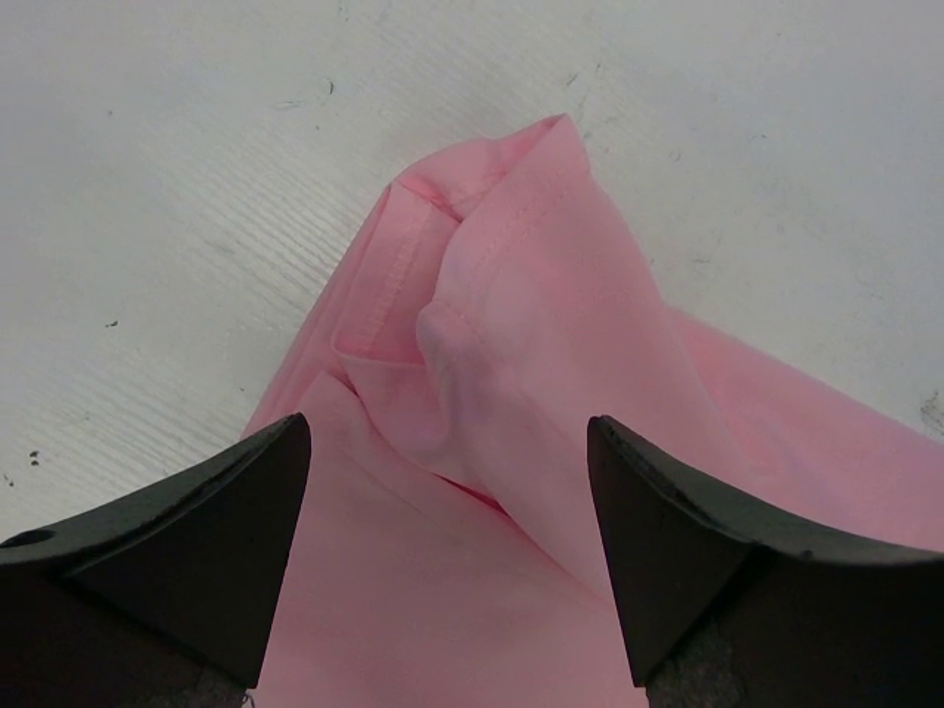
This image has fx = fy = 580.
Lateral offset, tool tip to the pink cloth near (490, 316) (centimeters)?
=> 1.2 centimeters to the right.
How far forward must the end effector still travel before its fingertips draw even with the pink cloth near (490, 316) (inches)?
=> 2.4 inches.
